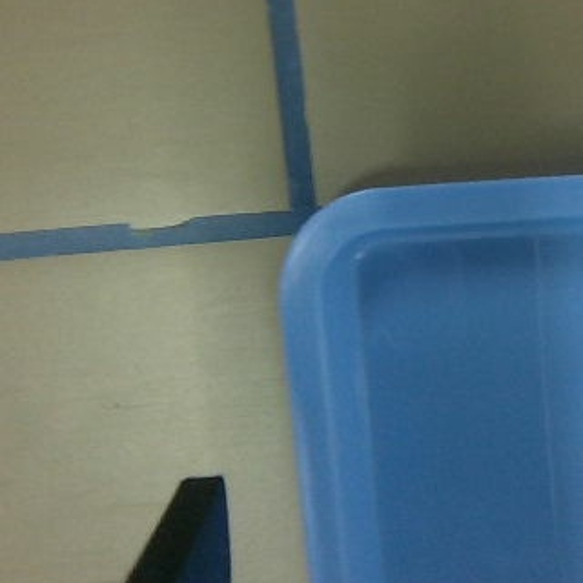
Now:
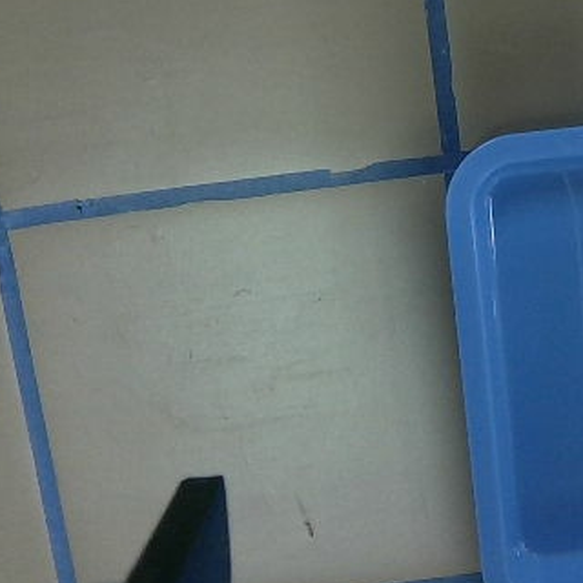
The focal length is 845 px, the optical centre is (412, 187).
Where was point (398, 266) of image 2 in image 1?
[227, 364]
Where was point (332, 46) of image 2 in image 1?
[139, 48]
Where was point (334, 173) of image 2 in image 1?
[136, 230]
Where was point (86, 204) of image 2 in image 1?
out of view
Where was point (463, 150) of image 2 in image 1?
[317, 206]
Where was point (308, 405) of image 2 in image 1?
[96, 553]
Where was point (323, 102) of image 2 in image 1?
[125, 128]
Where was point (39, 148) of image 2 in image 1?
out of view
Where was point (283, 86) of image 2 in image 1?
[67, 102]
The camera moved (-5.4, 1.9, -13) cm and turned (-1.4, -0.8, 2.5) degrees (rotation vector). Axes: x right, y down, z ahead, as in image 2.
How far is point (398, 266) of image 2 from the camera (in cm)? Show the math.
Match in image 1: (227, 364)
Lens distortion: small
Without the rotation = (227, 364) rotated by (1.4, 0.8, -2.5) degrees = (248, 350)
Parallax in x = 248 - 398 = -150 px
Pixels from centre = 248 - 412 = -164 px
Depth = (focal length × move right - pixels from centre × move ahead) / parallax = (845 × (-5.4) - (-164) × (-13)) / (-150) = (-4563 - 2132) / (-150) = -6695 / (-150) = 44.6 cm
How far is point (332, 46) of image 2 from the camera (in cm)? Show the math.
Match in image 1: (139, 48)
Lens distortion: small
Without the rotation = (139, 48) rotated by (1.4, 0.8, -2.5) degrees = (145, 39)
Parallax in x = 145 - 332 = -187 px
Pixels from centre = 145 - 412 = -267 px
Depth = (focal length × move right - pixels from centre × move ahead) / parallax = (845 × (-5.4) - (-267) × (-13)) / (-187) = (-4563 - 3471) / (-187) = -8034 / (-187) = 43.0 cm
